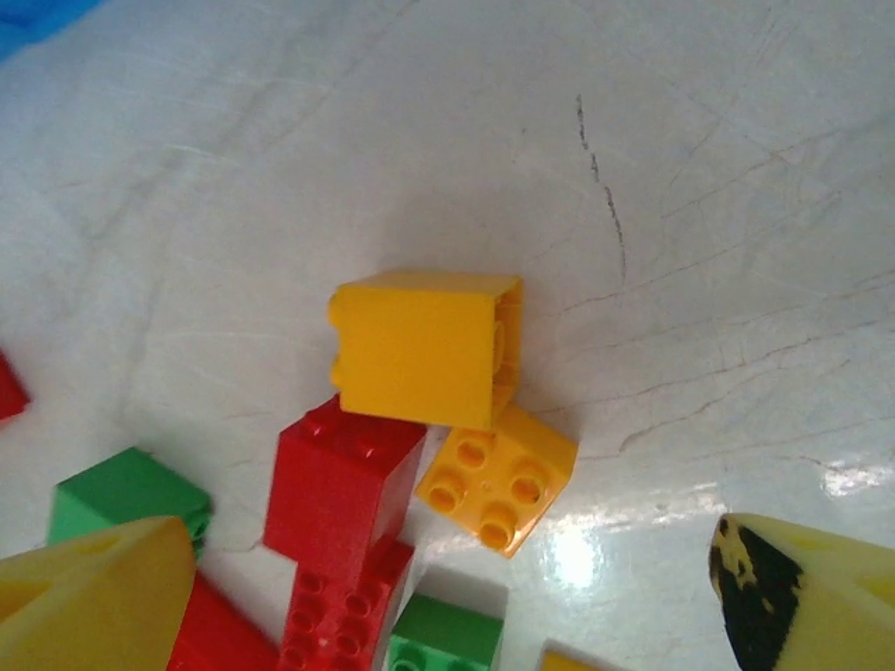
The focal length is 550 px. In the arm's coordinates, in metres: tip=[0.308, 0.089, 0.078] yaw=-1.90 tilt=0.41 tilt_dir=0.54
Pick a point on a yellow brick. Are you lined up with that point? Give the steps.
Yellow brick: pixel (430, 338)
Where the gripper would land: (510, 438)
Error right in the image ~ -0.017 m
Error up in the image ~ 0.027 m
Image right, in the arm's axes = (cos(yaw), sin(yaw)) = (cos(-1.90), sin(-1.90)) = (-0.323, -0.946)
Image up, in the arm's axes = (-sin(yaw), cos(yaw)) = (0.946, -0.323)
Move = error right * image right + error up * image up = -0.017 * (-0.323, -0.946) + 0.027 * (0.946, -0.323) = (0.031, 0.007) m
Target = tip + move = (0.308, 0.089) + (0.031, 0.007) = (0.339, 0.096) m
Length of the move = sqrt(0.031**2 + 0.007**2) = 0.032 m
Lined up (within 0.02 m)? 0.032 >= 0.02, so no
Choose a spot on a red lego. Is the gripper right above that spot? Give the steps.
Red lego: pixel (346, 467)
Where the gripper would land: (510, 438)
Error right in the image ~ -0.041 m
Error up in the image ~ -0.008 m
Image right, in the arm's axes = (cos(yaw), sin(yaw)) = (cos(-1.90), sin(-1.90)) = (-0.323, -0.946)
Image up, in the arm's axes = (-sin(yaw), cos(yaw)) = (0.946, -0.323)
Move = error right * image right + error up * image up = -0.041 * (-0.323, -0.946) + (-0.008) * (0.946, -0.323) = (0.006, 0.041) m
Target = tip + move = (0.308, 0.089) + (0.006, 0.041) = (0.314, 0.130) m
Length of the move = sqrt(0.006**2 + 0.041**2) = 0.041 m
Lined up (within 0.02 m)? 0.041 >= 0.02, so no
